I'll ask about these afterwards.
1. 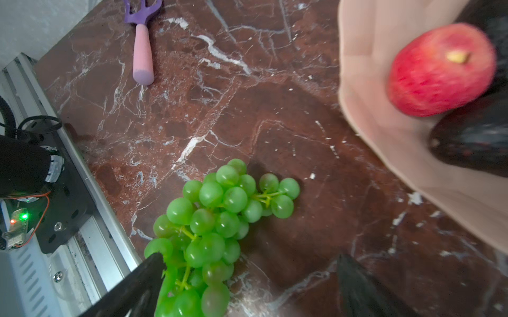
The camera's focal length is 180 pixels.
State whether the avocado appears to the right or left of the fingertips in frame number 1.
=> right
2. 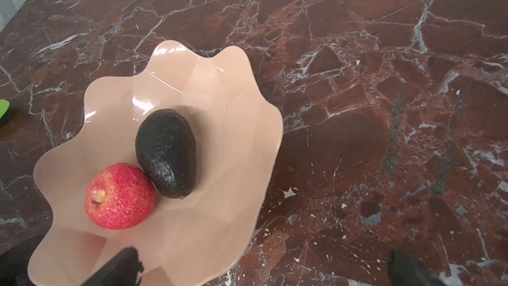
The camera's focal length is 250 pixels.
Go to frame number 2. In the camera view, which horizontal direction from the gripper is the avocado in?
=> left
